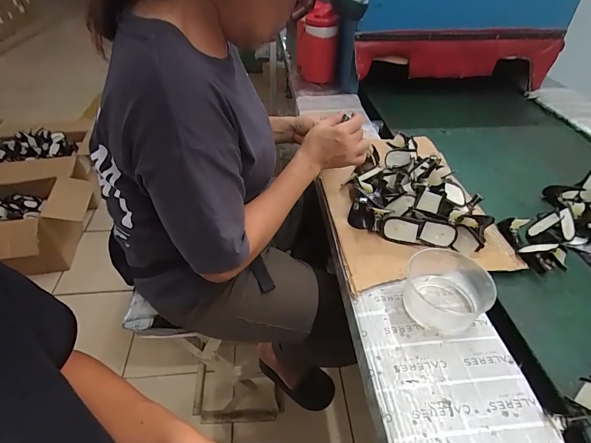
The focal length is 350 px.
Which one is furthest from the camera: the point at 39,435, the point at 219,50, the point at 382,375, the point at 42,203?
the point at 42,203

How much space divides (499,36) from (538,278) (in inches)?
35.01

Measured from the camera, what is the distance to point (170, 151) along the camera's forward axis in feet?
1.461

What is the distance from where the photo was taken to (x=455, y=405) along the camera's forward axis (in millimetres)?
428

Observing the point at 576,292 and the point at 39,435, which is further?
the point at 576,292

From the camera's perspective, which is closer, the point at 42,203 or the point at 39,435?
the point at 39,435

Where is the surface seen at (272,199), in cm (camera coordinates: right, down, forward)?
(-4.1, -3.9, 63.7)

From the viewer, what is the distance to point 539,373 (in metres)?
0.485

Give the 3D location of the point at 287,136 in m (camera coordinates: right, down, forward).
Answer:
(-0.018, -0.199, 0.825)

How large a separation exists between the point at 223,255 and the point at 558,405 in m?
0.483

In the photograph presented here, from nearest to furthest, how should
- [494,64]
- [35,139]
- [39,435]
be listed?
[39,435] < [494,64] < [35,139]

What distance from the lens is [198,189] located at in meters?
0.466

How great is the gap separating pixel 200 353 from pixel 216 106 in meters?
0.694

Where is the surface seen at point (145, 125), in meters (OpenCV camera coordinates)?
(-0.185, -0.119, 0.439)

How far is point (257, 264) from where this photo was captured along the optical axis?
2.260ft

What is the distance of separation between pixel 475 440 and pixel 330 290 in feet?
1.217

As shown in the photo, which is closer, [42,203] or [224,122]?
[224,122]

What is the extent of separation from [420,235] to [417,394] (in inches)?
10.90

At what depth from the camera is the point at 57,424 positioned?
277 millimetres

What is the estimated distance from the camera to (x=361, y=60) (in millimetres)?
1186

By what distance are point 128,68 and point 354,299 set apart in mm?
448

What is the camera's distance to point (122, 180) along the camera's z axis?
546 mm

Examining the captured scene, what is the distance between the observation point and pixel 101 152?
0.537m
